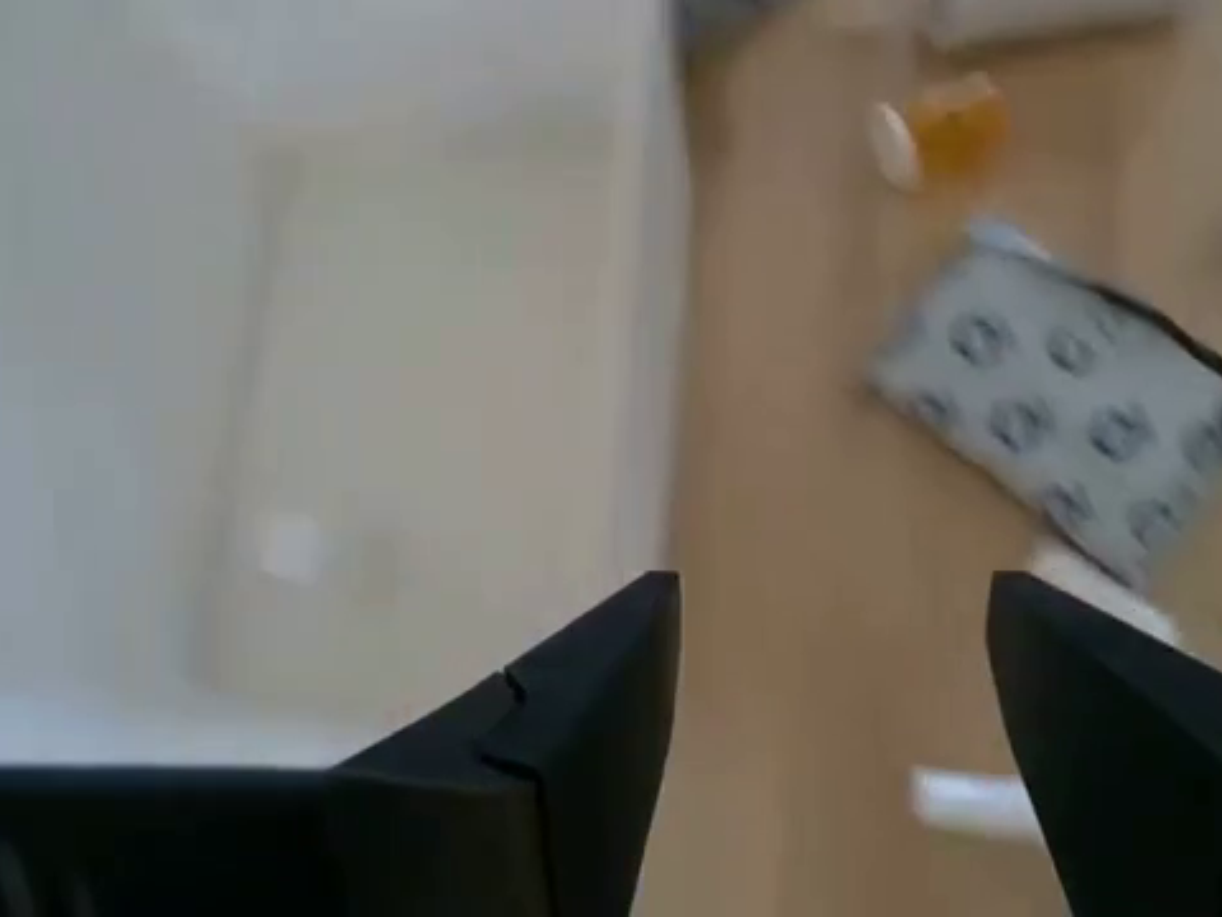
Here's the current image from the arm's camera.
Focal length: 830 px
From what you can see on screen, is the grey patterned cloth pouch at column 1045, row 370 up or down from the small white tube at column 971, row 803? up
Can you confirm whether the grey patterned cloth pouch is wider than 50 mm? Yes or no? Yes
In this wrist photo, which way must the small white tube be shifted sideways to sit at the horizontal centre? left
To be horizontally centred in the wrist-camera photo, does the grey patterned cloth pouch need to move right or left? left
